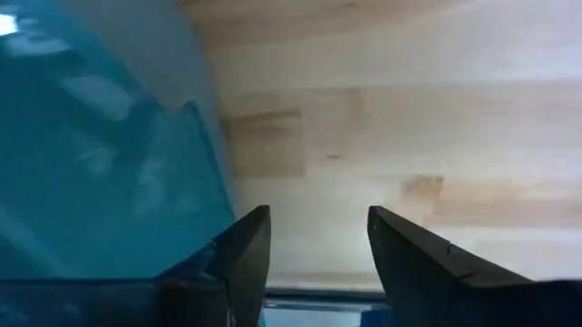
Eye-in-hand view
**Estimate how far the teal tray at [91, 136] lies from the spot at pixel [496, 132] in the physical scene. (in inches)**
7.0 inches

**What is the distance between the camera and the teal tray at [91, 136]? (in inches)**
5.3 inches

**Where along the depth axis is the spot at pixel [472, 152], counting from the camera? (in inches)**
5.0 inches

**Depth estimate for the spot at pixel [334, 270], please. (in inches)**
7.7 inches

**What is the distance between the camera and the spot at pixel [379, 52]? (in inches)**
4.1 inches

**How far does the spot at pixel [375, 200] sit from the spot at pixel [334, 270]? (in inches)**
2.7 inches

